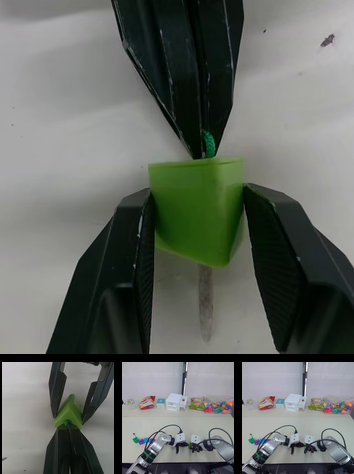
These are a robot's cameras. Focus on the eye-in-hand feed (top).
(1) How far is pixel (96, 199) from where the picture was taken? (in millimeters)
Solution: 102 mm.
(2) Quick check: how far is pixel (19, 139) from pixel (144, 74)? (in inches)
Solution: 2.1 in.
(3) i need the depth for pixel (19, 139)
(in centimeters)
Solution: 10.2 cm.
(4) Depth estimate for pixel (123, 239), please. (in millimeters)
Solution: 68 mm.
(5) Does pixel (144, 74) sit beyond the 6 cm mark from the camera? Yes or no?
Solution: Yes.
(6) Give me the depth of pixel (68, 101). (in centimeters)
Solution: 10.3 cm.
